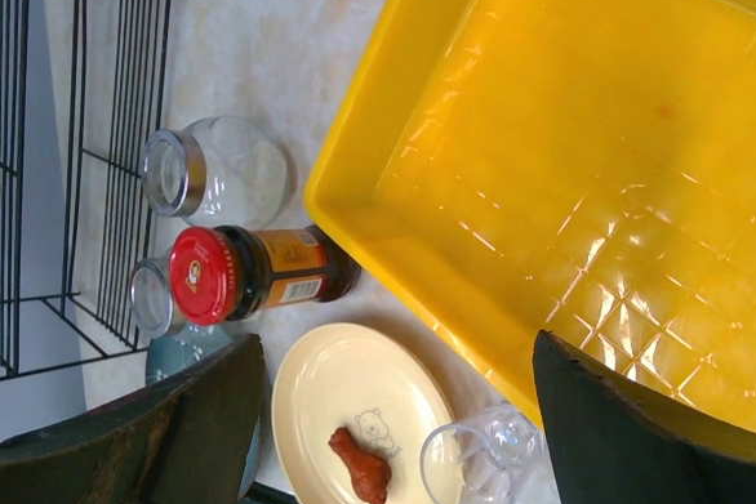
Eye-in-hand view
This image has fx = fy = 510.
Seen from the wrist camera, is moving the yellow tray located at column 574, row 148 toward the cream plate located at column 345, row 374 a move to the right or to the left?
left

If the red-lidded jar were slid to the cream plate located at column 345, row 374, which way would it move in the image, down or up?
down

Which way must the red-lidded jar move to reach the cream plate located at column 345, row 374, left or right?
right

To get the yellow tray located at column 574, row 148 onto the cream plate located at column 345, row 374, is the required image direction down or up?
down

